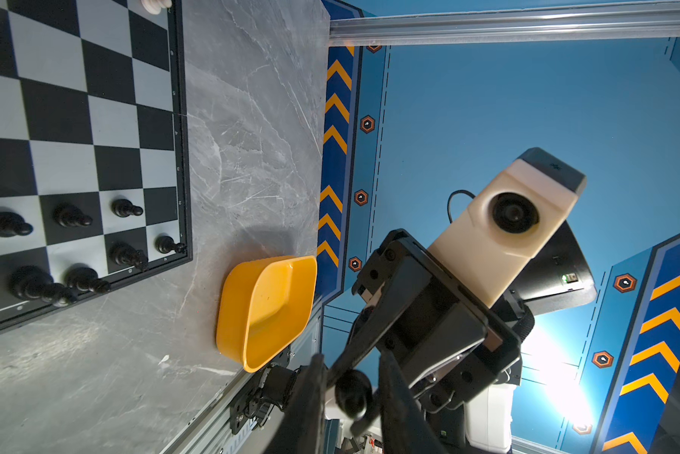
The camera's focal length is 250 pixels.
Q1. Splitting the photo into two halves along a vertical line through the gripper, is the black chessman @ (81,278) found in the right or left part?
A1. left

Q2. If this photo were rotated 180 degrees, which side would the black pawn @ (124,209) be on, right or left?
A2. right

